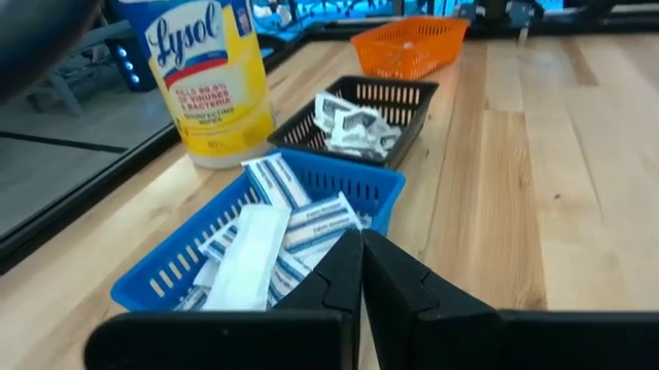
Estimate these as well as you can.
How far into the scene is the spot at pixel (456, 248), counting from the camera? 25.6 cm from the camera.
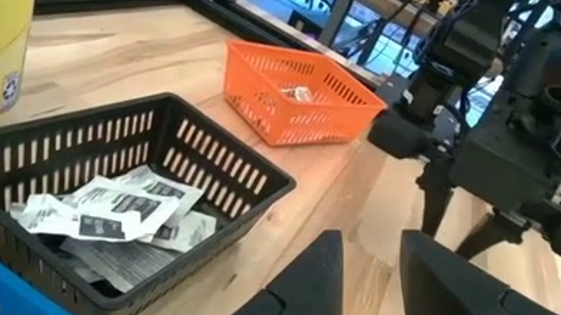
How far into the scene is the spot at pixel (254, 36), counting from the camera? 68.0 cm from the camera.
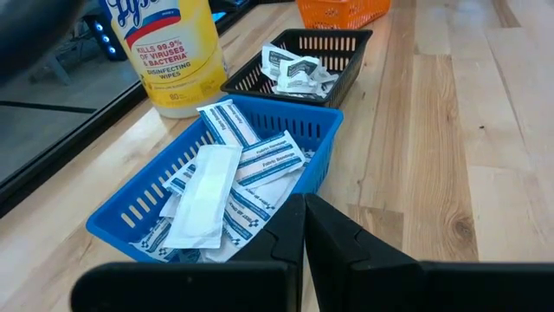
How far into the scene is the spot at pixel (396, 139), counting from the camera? 27.4 cm from the camera.
